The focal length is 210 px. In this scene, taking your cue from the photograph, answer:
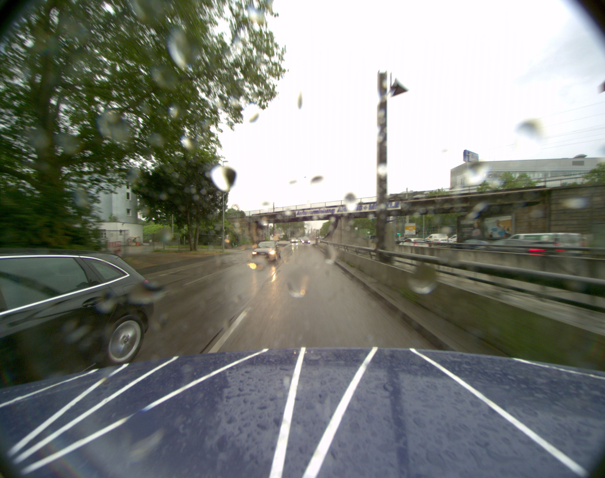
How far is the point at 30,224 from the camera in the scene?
330 inches

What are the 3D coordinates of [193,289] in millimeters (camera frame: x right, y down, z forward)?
(-3922, 1701, 7546)

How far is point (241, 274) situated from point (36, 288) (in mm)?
8444

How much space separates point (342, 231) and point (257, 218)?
20679 millimetres

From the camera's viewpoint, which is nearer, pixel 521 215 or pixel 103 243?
pixel 103 243

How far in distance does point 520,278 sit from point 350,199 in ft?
79.8

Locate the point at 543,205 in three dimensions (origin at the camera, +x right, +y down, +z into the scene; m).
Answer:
(23.98, -3.58, 21.24)

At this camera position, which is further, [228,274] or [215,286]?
[228,274]

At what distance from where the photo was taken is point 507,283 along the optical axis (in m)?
10.6

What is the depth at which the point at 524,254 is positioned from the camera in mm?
11184

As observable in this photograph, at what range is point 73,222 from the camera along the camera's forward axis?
32.7 ft

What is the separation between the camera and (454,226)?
70.3 m

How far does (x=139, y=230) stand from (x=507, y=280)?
48.3 metres

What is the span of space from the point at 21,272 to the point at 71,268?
15.8 inches

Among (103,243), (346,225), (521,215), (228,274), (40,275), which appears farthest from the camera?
(346,225)

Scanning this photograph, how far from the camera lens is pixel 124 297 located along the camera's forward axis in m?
2.76

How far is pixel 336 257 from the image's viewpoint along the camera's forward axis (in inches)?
617

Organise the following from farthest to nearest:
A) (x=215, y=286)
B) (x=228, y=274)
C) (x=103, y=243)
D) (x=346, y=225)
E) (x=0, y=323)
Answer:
(x=346, y=225)
(x=103, y=243)
(x=228, y=274)
(x=215, y=286)
(x=0, y=323)

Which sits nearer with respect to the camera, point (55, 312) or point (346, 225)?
point (55, 312)

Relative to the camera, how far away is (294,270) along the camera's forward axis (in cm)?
1118

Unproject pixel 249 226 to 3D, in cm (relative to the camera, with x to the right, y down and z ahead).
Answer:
(-1188, -331, 4679)

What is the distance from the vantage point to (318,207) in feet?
122

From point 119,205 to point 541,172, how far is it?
119 meters
